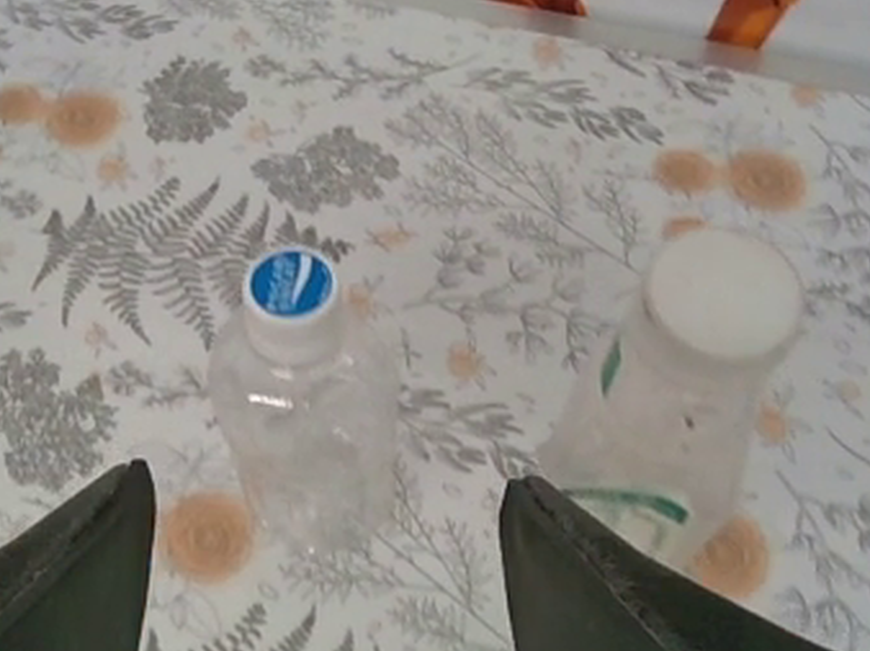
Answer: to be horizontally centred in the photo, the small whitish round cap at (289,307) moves right.
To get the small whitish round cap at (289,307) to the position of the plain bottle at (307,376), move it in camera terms 5 mm to the right, 21 mm down and 21 mm forward.
